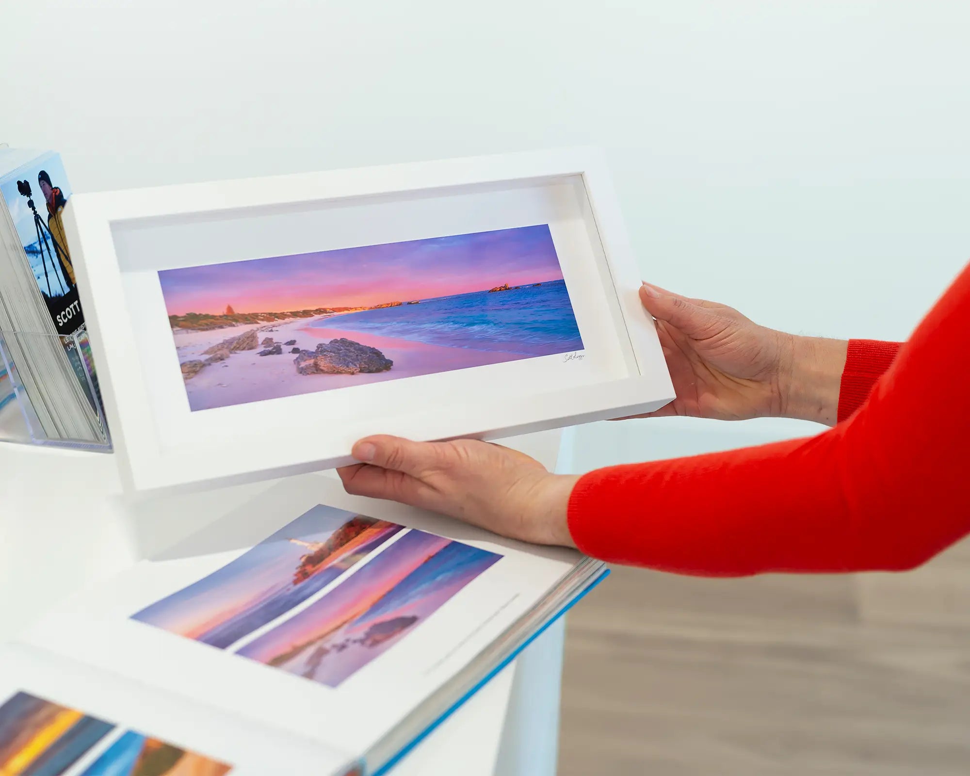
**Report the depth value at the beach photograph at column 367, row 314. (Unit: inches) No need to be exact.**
41in.

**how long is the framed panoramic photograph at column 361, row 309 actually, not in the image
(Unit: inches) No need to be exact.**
18in.

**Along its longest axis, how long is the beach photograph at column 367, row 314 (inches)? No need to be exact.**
13in.

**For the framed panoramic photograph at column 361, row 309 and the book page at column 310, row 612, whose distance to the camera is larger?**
The framed panoramic photograph.

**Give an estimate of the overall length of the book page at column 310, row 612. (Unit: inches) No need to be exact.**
15in.

